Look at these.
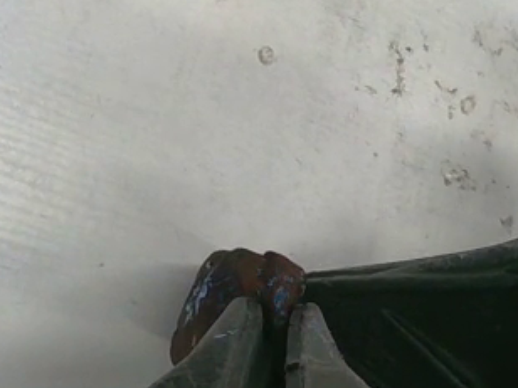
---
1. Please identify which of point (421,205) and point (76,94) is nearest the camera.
point (76,94)
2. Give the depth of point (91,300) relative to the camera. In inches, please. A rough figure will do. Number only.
9
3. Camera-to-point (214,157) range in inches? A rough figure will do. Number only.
10
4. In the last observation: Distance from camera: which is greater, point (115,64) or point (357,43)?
point (357,43)
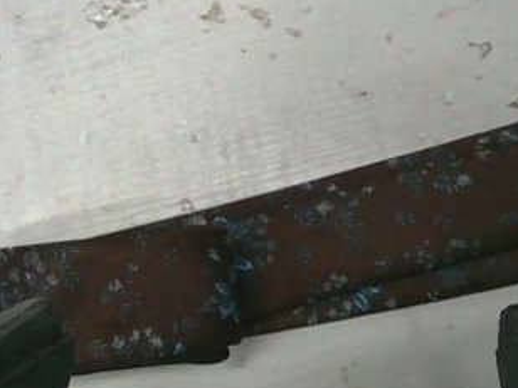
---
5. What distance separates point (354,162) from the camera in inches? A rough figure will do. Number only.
10
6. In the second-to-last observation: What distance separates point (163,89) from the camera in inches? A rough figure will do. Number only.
10
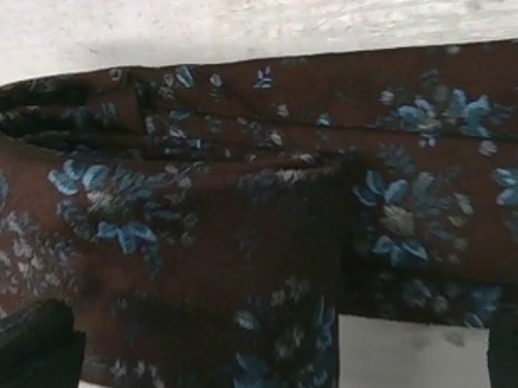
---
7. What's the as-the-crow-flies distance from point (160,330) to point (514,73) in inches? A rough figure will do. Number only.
4
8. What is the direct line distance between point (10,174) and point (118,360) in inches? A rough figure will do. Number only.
2
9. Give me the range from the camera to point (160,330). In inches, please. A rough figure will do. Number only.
6
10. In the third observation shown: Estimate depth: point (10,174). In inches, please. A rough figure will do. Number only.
6
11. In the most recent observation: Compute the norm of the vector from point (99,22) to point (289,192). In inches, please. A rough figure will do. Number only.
4
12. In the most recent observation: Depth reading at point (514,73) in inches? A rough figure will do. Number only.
6
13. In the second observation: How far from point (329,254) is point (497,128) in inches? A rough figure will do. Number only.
3
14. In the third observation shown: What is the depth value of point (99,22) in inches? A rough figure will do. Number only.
8
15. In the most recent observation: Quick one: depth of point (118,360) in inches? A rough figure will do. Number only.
6
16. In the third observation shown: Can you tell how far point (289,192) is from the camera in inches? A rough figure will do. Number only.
6
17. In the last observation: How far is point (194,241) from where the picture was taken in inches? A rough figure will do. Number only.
6
